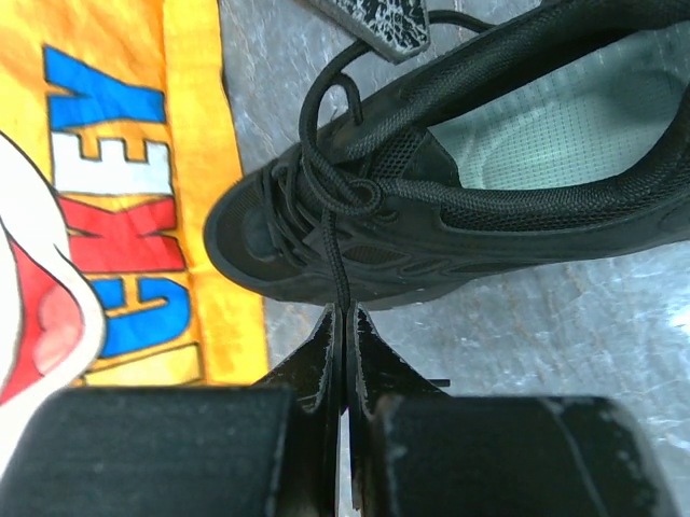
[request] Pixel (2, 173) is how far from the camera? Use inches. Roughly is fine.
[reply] 10 in
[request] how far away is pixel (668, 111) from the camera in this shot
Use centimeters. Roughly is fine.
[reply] 14 cm
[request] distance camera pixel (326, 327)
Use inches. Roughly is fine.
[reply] 5 in
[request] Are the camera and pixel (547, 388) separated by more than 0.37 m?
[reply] No
